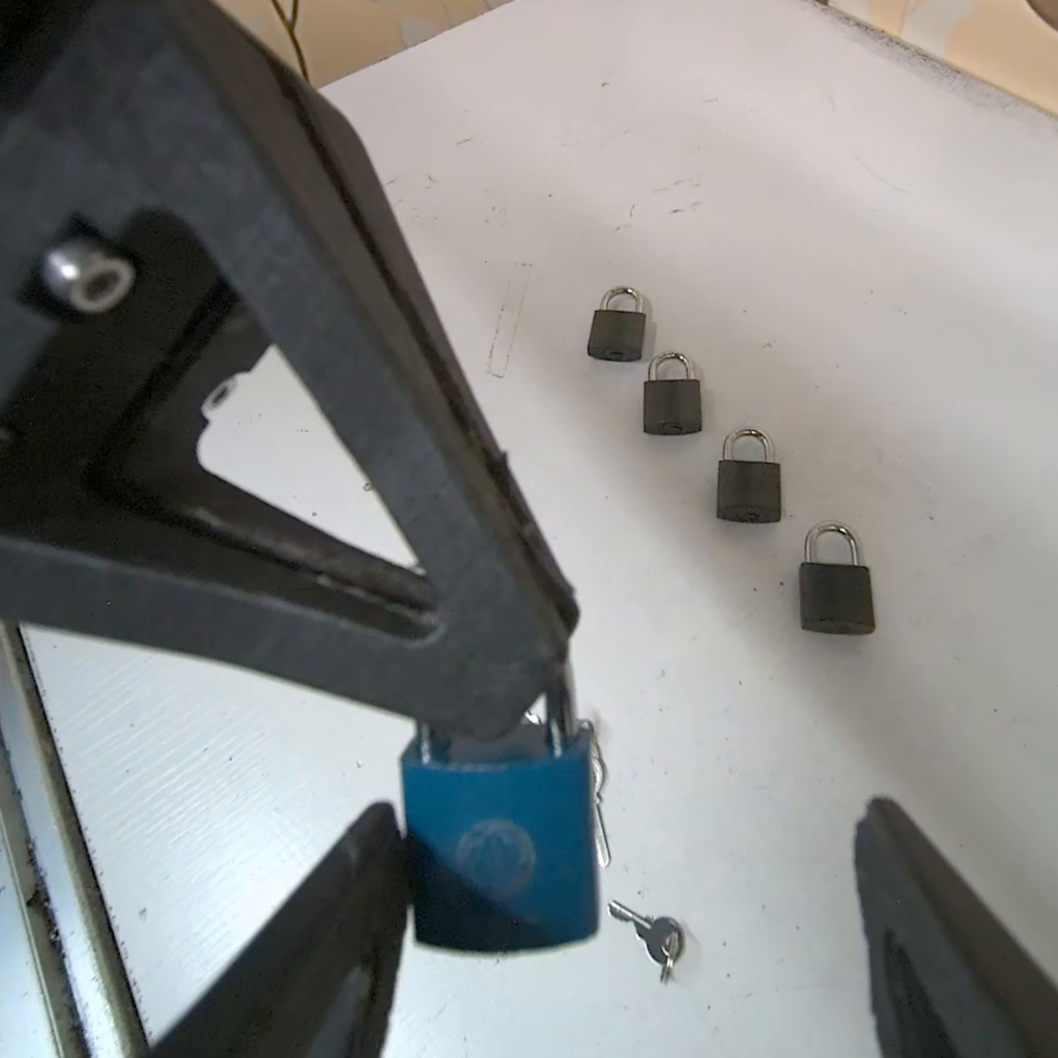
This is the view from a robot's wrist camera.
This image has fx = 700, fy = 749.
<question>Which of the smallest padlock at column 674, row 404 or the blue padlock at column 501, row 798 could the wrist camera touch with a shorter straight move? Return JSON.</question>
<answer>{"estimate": "the blue padlock"}</answer>
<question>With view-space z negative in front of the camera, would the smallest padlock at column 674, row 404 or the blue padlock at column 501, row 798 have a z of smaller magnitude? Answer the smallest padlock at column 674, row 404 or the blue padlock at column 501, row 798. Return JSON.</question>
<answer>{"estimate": "the blue padlock"}</answer>
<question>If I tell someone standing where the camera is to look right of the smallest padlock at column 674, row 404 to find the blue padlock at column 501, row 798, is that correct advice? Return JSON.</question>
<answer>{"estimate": "no"}</answer>
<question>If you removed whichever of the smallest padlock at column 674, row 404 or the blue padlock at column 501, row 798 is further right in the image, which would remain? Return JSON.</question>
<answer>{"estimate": "the blue padlock"}</answer>
